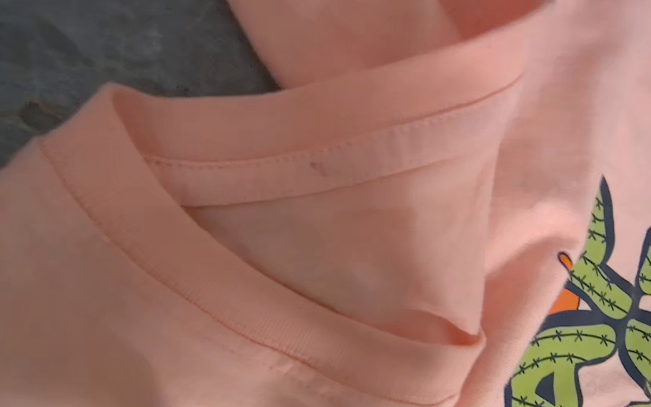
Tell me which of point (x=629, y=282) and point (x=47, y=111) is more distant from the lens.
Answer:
The farther one is point (x=629, y=282).
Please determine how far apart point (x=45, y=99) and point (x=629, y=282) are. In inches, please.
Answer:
Best guess: 9.6 inches.
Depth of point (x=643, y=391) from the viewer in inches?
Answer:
The camera is 7.9 inches from point (x=643, y=391).
